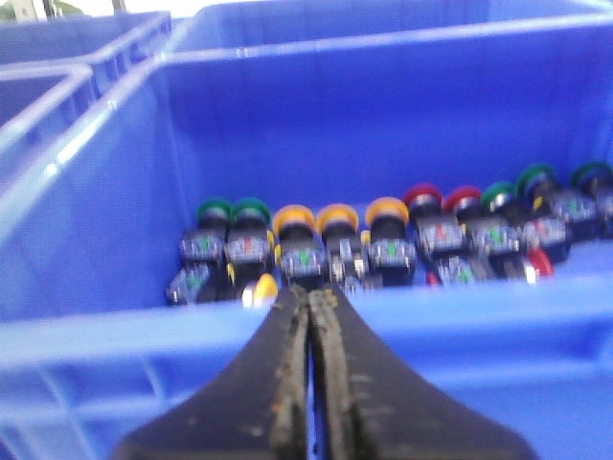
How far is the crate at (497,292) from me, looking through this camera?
134 millimetres
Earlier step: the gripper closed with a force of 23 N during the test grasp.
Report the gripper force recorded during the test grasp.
The recorded gripper force was 23 N.
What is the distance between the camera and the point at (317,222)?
405 millimetres
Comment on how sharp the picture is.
Slightly blurry and grainy.
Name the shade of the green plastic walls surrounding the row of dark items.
The walls are blue, not green.
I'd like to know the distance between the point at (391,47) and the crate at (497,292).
300 millimetres
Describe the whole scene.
A row of dark objects with green, orange and red round tops sits inside a blue plastic bin. More blue bin walls are visible to the left and behind. Dark gripper fingers reach in from the bottom of the view.
